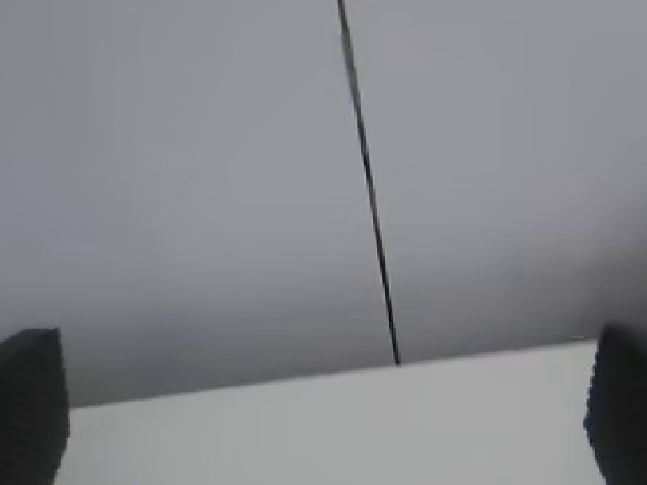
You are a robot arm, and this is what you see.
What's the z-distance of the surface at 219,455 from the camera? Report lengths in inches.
18 inches.
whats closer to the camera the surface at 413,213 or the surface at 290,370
Pretty sure it's the surface at 413,213.
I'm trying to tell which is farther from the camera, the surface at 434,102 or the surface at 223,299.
The surface at 223,299 is the farther one.
